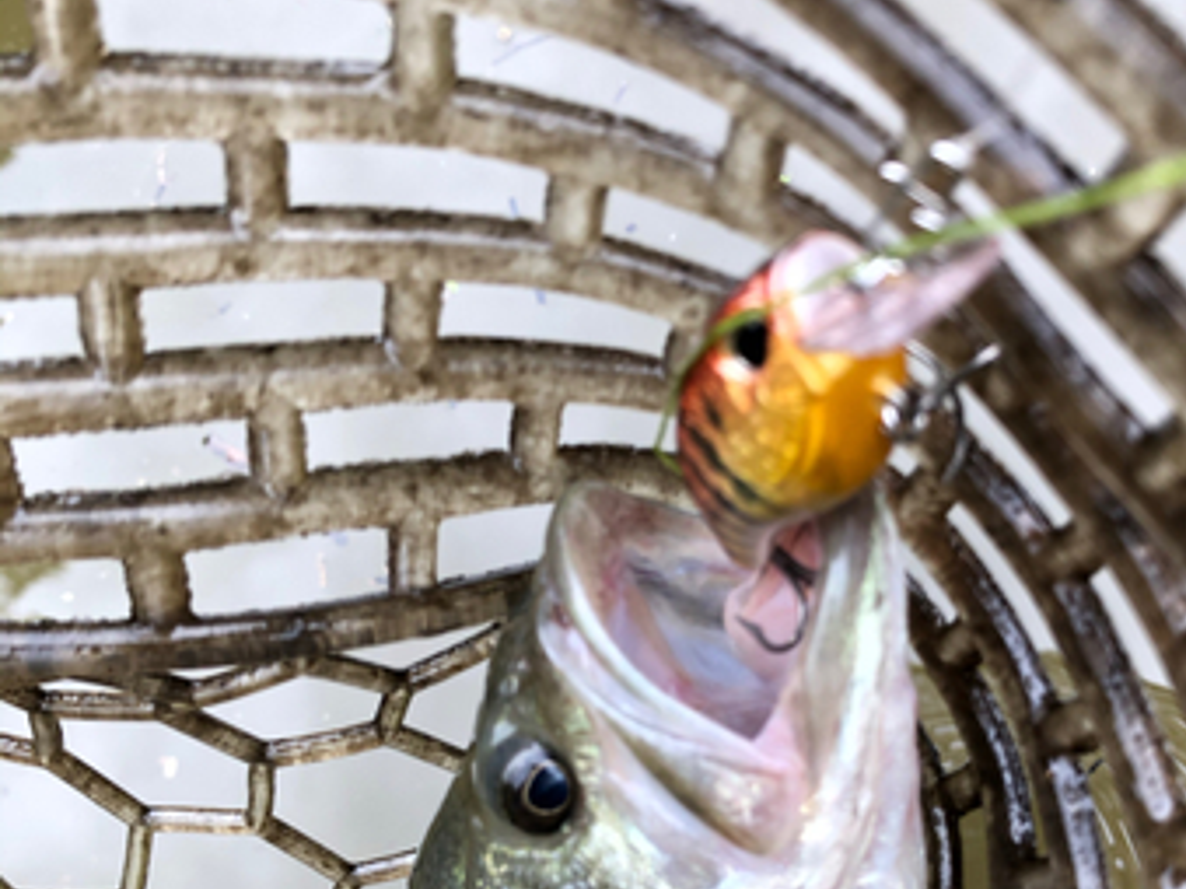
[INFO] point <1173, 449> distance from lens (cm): 26
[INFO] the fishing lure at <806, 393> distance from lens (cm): 25
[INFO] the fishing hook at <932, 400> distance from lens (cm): 26
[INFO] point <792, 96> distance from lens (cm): 29
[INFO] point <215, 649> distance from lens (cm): 37
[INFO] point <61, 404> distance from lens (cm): 33
